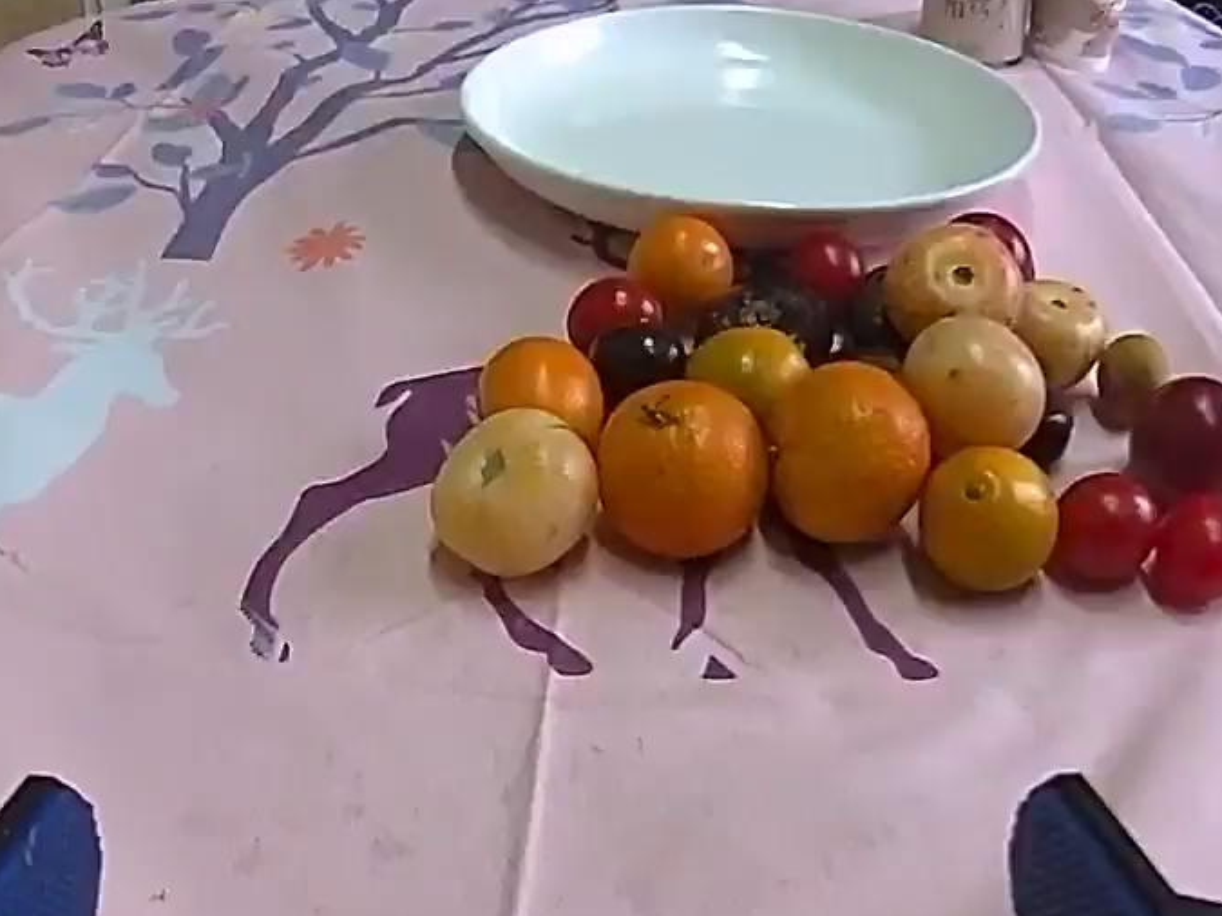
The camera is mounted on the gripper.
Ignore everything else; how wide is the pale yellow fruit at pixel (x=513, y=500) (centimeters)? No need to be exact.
4 centimeters
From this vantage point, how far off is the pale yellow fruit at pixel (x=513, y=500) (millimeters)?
277 millimeters
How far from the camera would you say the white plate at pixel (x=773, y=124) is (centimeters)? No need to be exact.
50 centimeters
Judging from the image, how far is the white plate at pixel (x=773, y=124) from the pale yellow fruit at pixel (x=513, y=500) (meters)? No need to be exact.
0.31 meters
